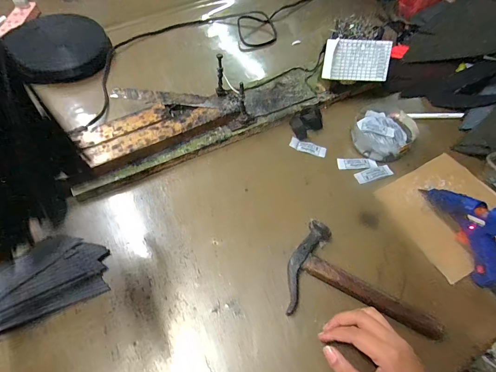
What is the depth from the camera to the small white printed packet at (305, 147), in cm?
49.4
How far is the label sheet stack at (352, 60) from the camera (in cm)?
48.0
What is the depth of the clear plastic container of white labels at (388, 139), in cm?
49.3
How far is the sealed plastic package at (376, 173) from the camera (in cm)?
46.7
